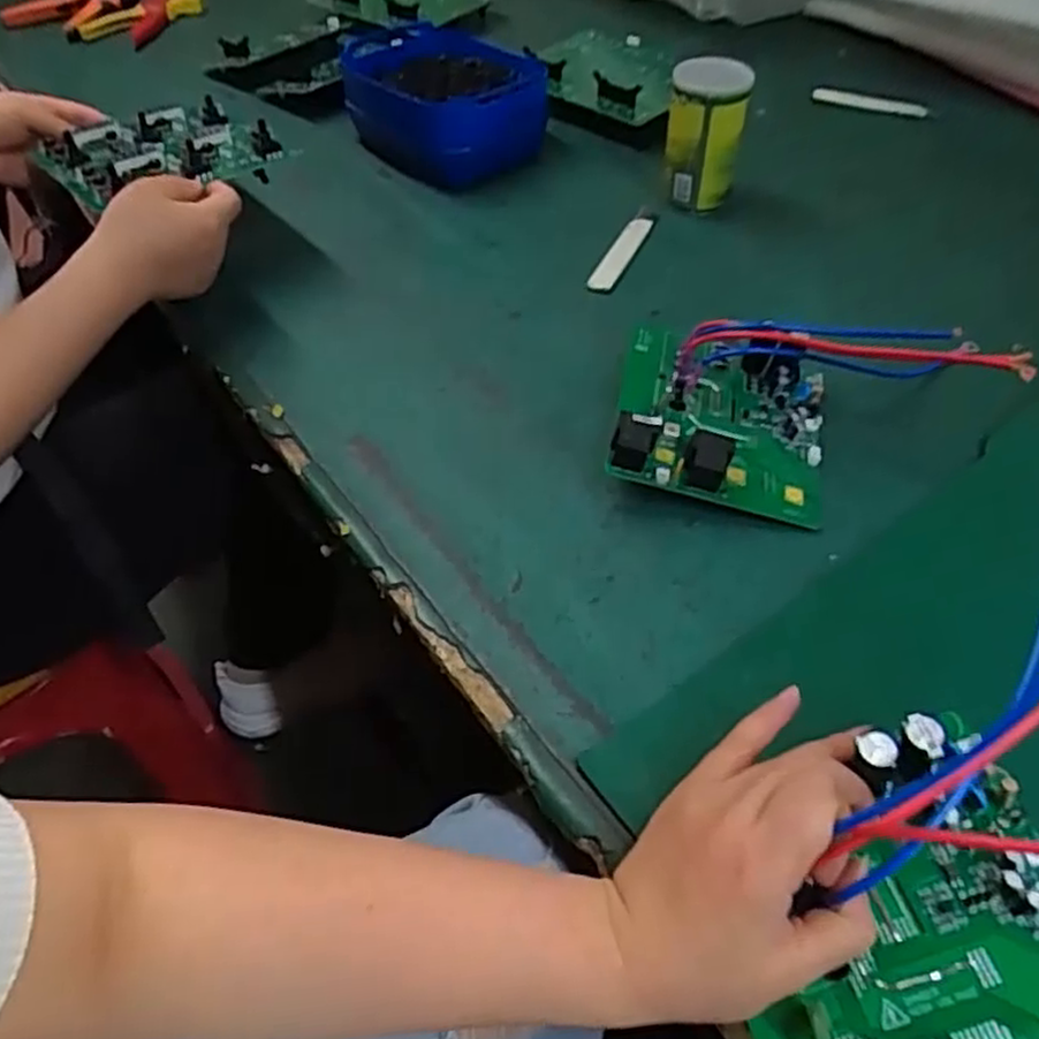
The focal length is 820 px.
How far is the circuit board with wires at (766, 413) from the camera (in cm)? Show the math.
Edges: (626, 361), (1036, 375)
Actual span: about 26.6 cm
Span in pixels = sqrt((1036 - 626)^2 + (375 - 361)^2) = 410 px
Distance = focal length * actual span / span in pixels = 820 * 26.6 / 410 = 53.2 cm
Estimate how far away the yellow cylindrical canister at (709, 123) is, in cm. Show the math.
Edges: (718, 56), (683, 209)
Actual span: about 13.9 cm
Span in pixels = sqrt((718 - 683)^2 + (209 - 56)^2) = 157 px
Distance = focal length * actual span / span in pixels = 820 * 13.9 / 157 = 72.6 cm
